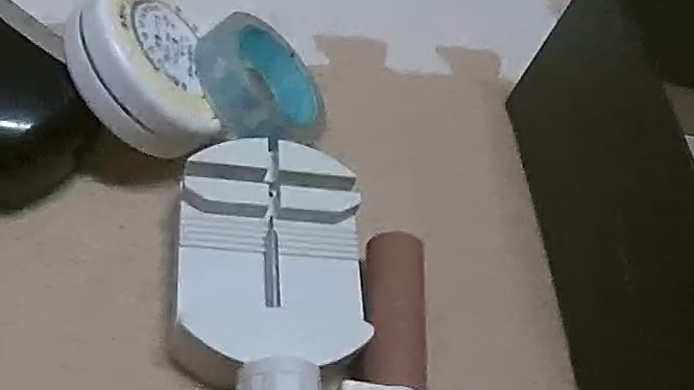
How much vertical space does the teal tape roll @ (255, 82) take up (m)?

approx. 0.033 m

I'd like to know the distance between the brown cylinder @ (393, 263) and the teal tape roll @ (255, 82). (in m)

approx. 0.062 m

